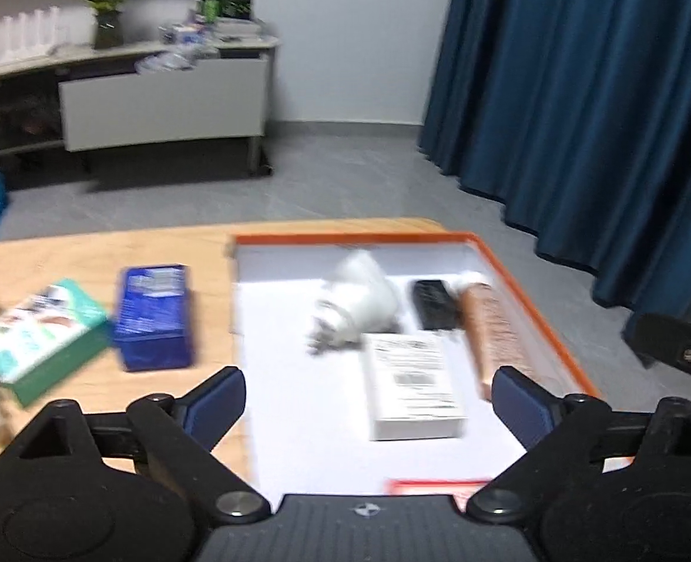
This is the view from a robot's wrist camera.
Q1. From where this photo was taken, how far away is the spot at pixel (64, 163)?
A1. 55.4 inches.

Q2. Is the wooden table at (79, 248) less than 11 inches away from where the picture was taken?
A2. No.

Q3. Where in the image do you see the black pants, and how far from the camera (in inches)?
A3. No black pants in this image.

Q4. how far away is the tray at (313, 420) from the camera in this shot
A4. 11.3 inches.

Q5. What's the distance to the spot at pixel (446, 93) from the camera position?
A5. 64.0 inches.

